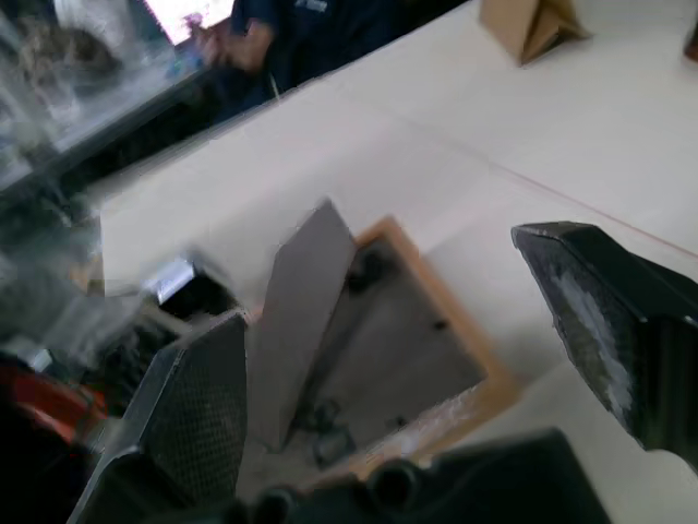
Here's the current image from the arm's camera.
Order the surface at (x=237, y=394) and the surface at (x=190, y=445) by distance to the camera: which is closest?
It looks like the surface at (x=190, y=445) is nearer.
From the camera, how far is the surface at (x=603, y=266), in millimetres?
Its depth is about 67 mm.
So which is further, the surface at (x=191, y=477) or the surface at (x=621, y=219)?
The surface at (x=621, y=219) is the more distant one.
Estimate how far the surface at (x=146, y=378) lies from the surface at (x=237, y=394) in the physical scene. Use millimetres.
Around 22 mm, point to point.
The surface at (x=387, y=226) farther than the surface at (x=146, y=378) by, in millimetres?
178 mm, approximately.
